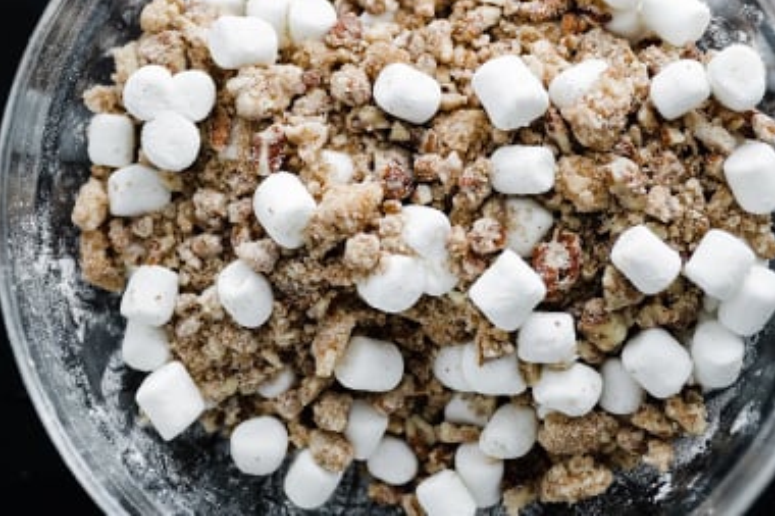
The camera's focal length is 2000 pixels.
The camera depth at the mini marshmallow @ 508,290 is 38 centimeters.
